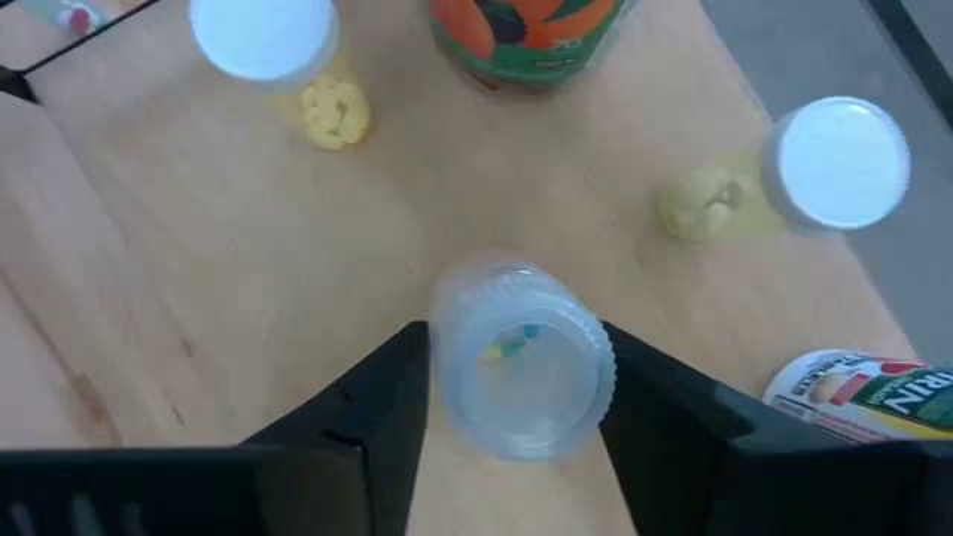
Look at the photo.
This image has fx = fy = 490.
Query: A tray lid slides in from the camera's right side. Which is hidden last: the white cap seen at (265, 39) or the bottle seen at (822, 180)?
Result: the white cap
Query: Turned a quarter turn clockwise, would the bottle seen at (822, 180) sit above the white cap seen at (265, 39) in the picture?
Result: no
